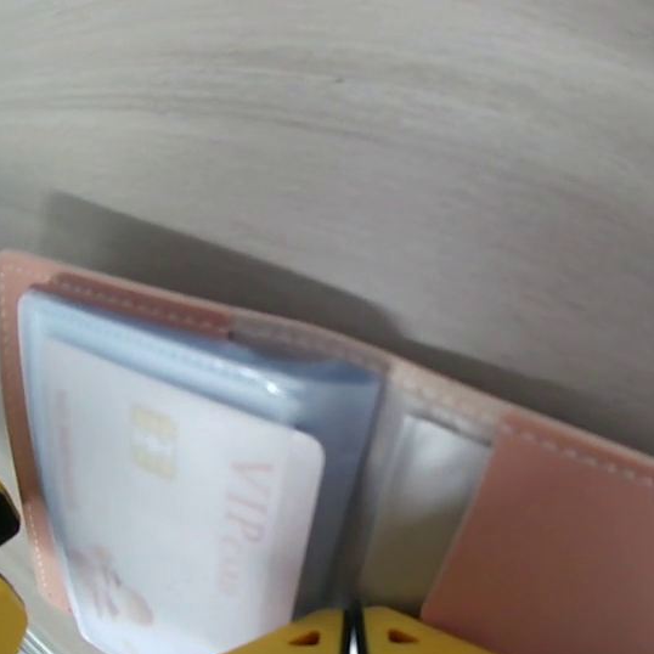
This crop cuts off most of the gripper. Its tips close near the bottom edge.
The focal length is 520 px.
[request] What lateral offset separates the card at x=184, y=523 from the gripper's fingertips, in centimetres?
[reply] Should be 3.1 centimetres to the left.
